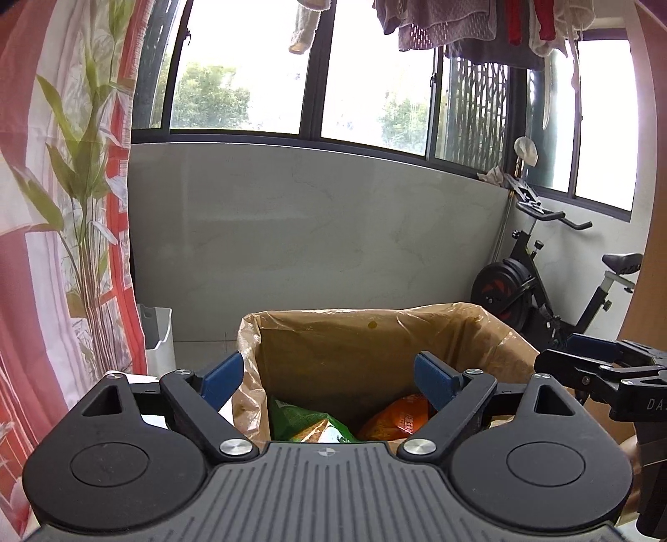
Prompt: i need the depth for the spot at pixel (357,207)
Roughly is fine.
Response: 152 centimeters.

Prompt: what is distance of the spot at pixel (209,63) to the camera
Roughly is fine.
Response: 116 centimeters.

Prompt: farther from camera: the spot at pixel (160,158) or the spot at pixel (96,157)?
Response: The spot at pixel (160,158).

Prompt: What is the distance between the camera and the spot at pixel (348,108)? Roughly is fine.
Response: 146 centimeters.

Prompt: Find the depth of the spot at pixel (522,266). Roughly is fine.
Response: 145 centimeters.

